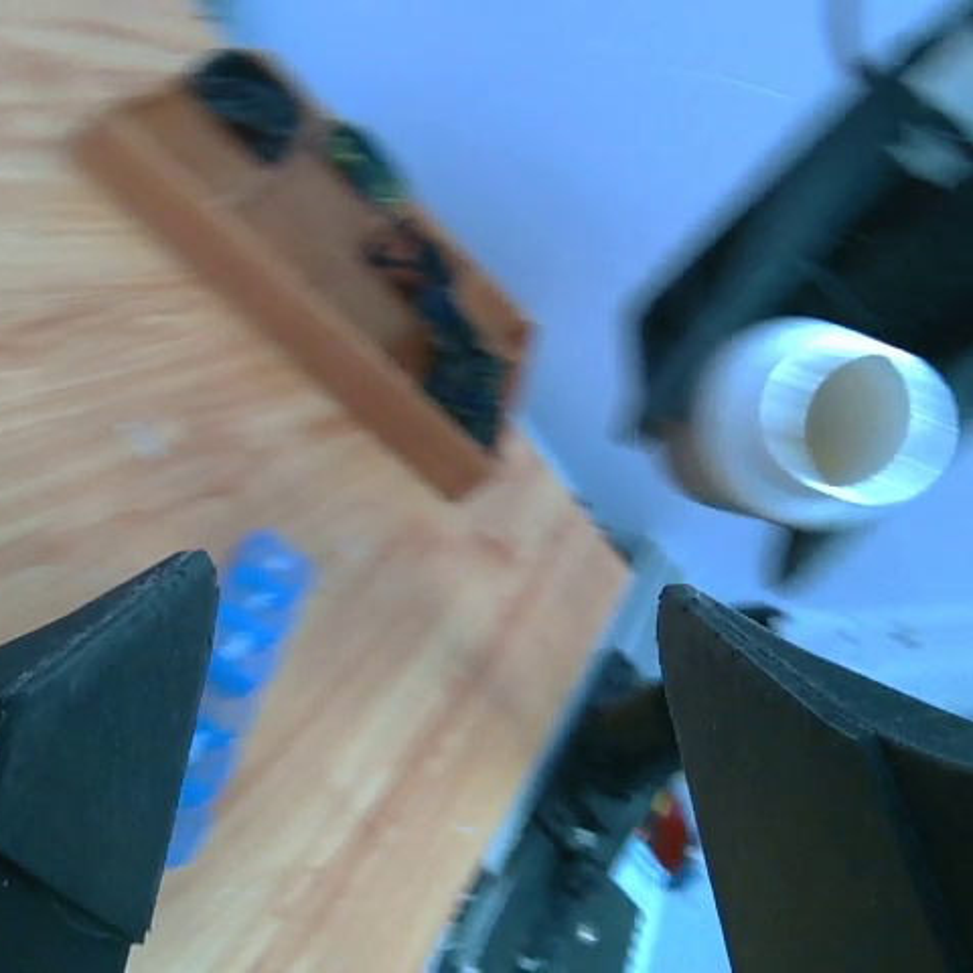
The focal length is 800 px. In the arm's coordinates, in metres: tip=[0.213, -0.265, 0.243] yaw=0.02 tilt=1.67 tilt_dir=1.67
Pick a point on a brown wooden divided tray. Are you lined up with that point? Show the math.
Brown wooden divided tray: pixel (187, 193)
Going straight down, the gripper lands at: (2, 915)
Error right in the image ≈ -0.072 m, ignoring height (the point only appears right of the landing spot because of the viewpoint)
Error up in the image ≈ 0.387 m
Image right, in the arm's axes = (cos(yaw), sin(yaw)) = (cos(0.02), sin(0.02)) = (1.000, 0.020)
Image up, in the arm's axes = (-sin(yaw), cos(yaw)) = (-0.020, 1.000)
Move = error right × image right + error up × image up = -0.072 × (1.000, 0.020) + 0.387 × (-0.020, 1.000) = (-0.080, 0.386) m
Goal = tip + move = (0.213, -0.265) + (-0.080, 0.386) = (0.133, 0.121) m
Distance to move = √((-0.080)² + 0.386²) = 0.394 m
Lined up (within 0.02 m)? 0.394 ≥ 0.02, so no
